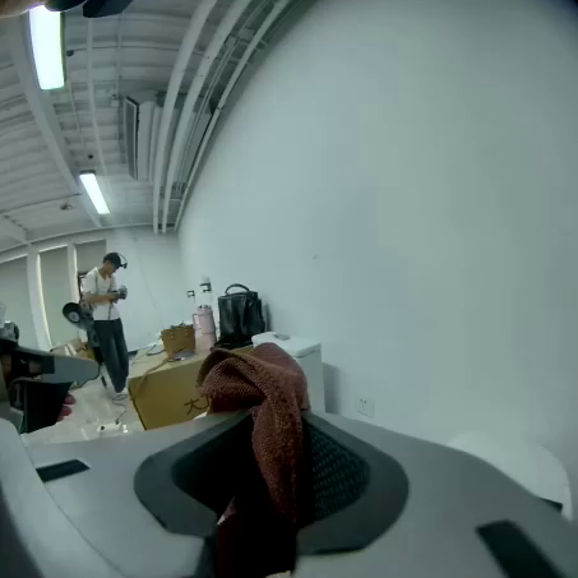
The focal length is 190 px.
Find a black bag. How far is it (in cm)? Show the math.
Location: (240, 309)
Edges: (220, 315), (263, 317)
Span in pixels = sqrt((263 - 220)^2 + (317 - 315)^2) = 43 px
Actual span: about 24.9 cm
Depth = focal length * actual span / span in pixels = 190 * 24.9 / 43 = 110.0 cm
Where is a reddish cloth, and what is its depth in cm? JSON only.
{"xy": [266, 382], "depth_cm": 9.9}
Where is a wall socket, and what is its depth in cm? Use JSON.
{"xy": [365, 405], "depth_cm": 68.1}
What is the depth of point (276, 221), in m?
0.97
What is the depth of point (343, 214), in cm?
63.4
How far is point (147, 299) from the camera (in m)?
3.48
